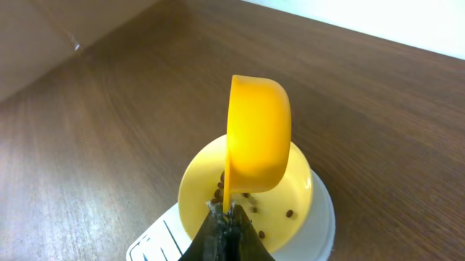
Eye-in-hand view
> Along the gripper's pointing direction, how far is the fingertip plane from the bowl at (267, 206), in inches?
4.2
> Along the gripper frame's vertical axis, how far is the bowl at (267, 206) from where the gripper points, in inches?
down by 3.6
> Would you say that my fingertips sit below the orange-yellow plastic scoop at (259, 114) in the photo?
yes
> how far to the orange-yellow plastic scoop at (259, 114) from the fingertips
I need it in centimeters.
4.3
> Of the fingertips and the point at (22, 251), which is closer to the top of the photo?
the fingertips
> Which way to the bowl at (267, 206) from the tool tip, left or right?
right
